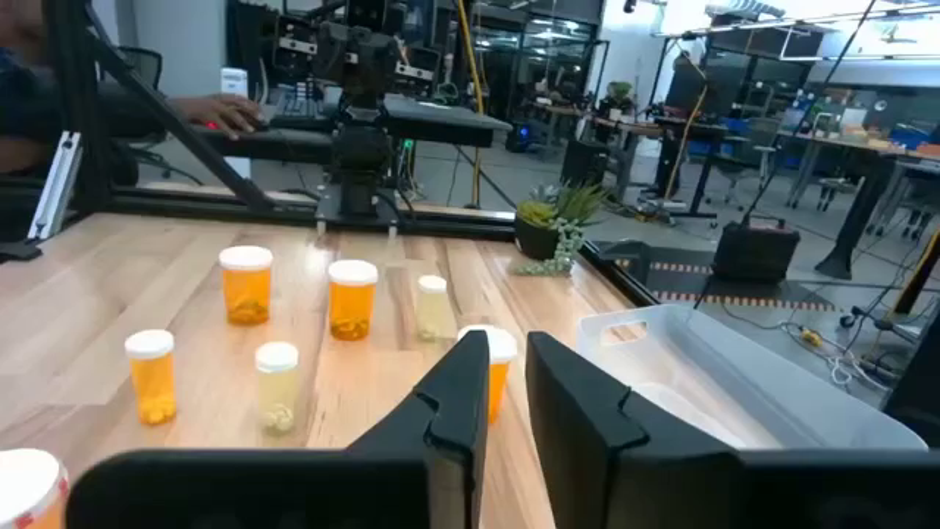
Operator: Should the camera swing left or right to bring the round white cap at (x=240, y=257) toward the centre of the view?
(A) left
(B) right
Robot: (A) left
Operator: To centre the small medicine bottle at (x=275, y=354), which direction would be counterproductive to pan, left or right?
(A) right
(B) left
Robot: (A) right
